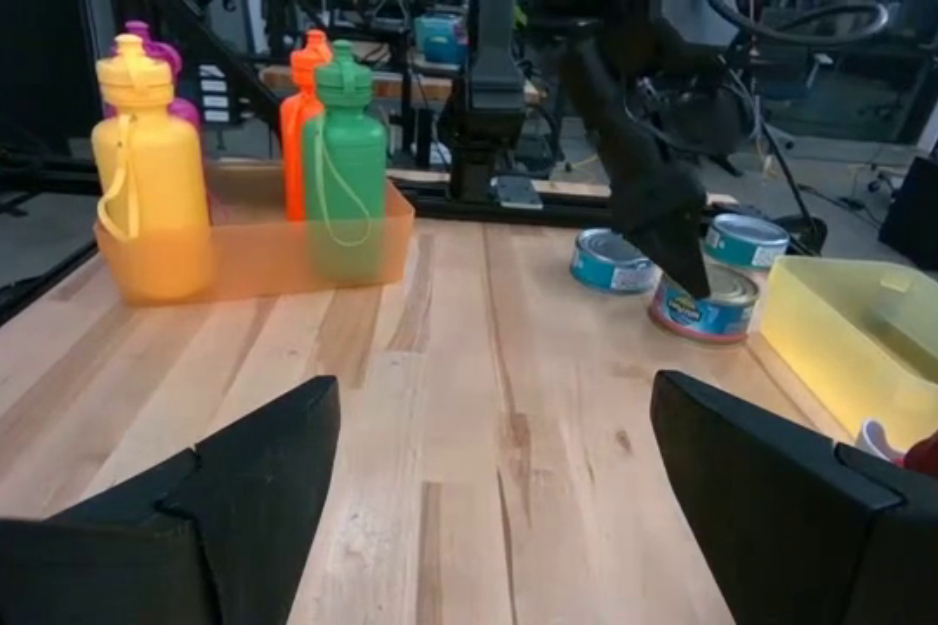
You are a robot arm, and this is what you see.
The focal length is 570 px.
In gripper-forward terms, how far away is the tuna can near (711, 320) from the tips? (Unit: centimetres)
Roughly 33.5 cm

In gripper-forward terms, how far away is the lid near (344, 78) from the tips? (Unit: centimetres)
Roughly 39.3 cm

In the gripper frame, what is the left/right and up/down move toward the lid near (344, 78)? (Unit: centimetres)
10.1 cm to the left / 7.0 cm up

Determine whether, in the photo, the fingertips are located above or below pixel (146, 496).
Above

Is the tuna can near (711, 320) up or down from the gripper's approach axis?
Down

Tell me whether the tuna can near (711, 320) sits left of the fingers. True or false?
False

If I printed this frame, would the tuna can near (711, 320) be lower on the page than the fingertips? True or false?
False

